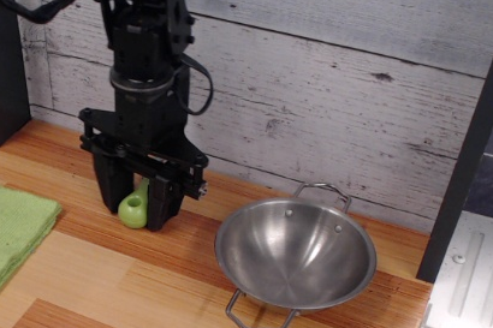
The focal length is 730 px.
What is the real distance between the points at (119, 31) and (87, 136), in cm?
10.0
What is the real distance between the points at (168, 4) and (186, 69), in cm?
6.7
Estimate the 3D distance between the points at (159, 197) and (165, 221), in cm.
3.4
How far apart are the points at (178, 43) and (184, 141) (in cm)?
6.6
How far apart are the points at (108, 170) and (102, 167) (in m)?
0.005
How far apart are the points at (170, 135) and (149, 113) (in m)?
0.03
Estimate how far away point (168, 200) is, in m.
0.49
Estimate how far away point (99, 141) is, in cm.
50.5
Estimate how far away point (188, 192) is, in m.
0.48
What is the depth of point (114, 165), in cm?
51.0
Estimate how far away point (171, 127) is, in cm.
48.6
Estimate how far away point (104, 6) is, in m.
0.42
